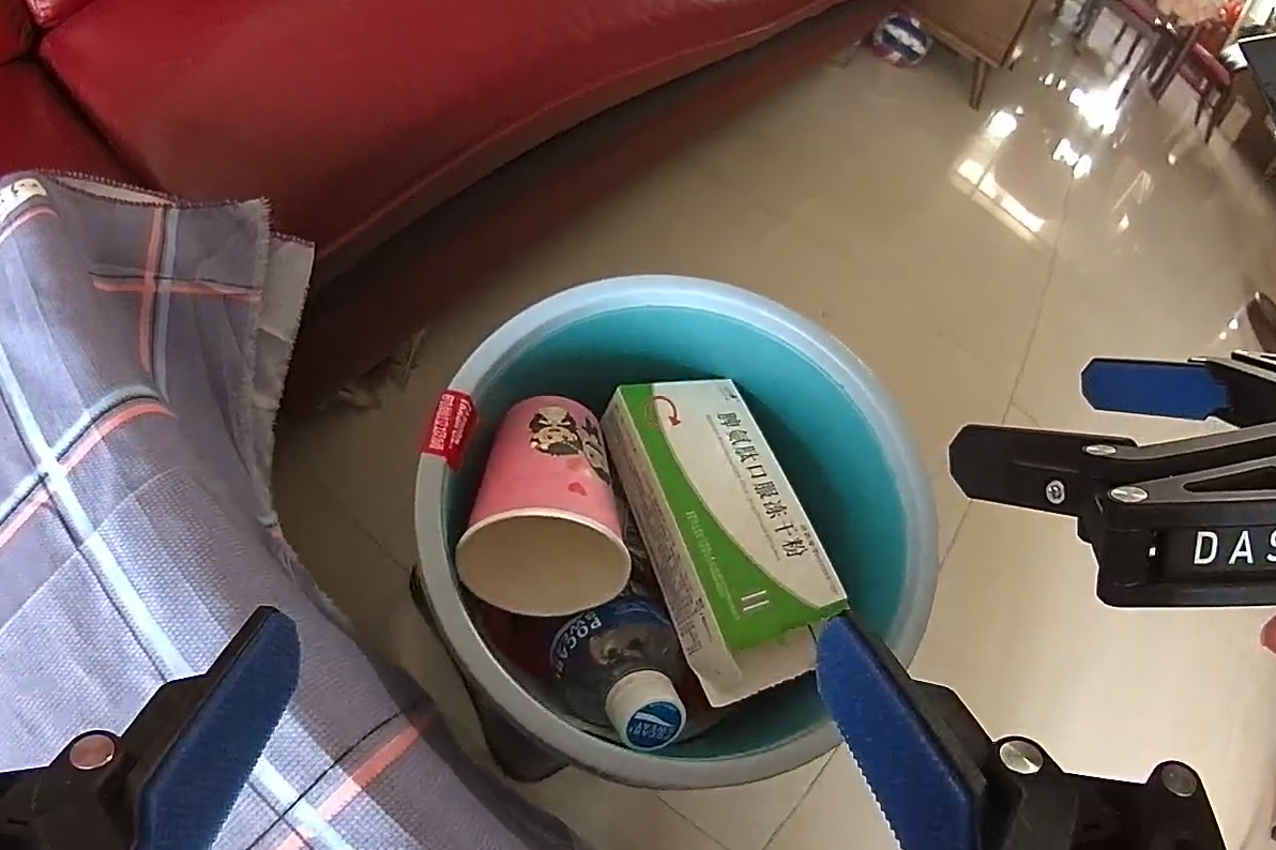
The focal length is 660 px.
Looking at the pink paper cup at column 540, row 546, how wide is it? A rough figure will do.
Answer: around 6 centimeters
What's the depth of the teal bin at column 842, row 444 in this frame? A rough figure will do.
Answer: around 32 centimeters
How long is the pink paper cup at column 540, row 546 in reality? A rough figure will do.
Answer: around 10 centimeters
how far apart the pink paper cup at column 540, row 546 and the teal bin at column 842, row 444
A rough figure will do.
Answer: around 17 centimeters
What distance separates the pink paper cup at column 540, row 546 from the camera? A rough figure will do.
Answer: around 27 centimeters
